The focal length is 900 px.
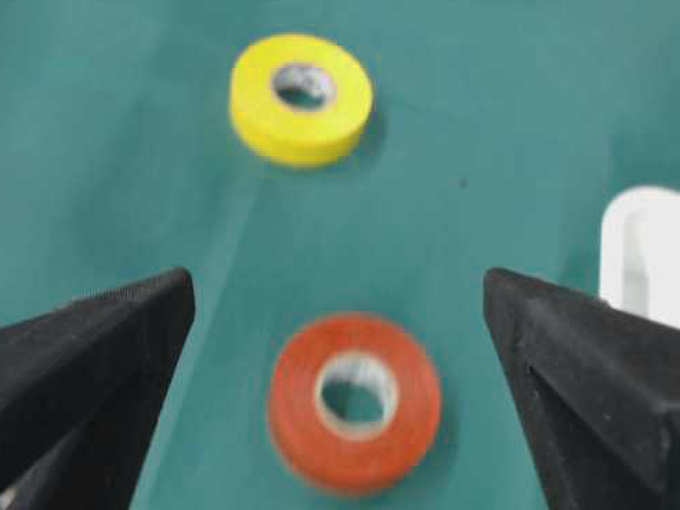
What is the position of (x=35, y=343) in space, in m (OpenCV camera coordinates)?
(-0.036, 0.011, 0.108)

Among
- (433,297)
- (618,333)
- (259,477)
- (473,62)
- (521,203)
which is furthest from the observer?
(473,62)

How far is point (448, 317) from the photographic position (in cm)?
41.5

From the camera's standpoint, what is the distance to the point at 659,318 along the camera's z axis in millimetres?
436

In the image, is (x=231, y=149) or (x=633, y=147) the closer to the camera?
(x=231, y=149)

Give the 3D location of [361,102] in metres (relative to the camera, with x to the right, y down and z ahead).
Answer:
(0.011, -0.076, 0.450)

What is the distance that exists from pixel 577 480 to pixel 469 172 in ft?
1.144

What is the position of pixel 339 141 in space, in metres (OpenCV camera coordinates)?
(0.000, -0.055, 0.437)

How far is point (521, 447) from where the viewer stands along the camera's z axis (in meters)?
0.389

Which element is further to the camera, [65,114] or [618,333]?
[65,114]

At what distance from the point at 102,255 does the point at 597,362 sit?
0.325 metres

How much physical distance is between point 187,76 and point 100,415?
0.351 metres

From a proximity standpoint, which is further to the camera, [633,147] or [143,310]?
[633,147]

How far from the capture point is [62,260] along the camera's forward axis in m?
0.392

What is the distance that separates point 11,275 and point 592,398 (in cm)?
32.7

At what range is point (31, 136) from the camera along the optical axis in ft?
1.381

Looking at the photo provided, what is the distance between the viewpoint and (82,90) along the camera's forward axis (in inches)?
17.31

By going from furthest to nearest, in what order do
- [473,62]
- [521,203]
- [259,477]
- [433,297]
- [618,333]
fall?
1. [473,62]
2. [521,203]
3. [433,297]
4. [259,477]
5. [618,333]

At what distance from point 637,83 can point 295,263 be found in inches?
9.52

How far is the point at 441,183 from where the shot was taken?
453 millimetres

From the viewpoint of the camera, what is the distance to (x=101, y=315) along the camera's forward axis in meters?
0.120

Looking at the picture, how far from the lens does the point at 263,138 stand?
0.433 m

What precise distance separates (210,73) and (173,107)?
0.030 meters
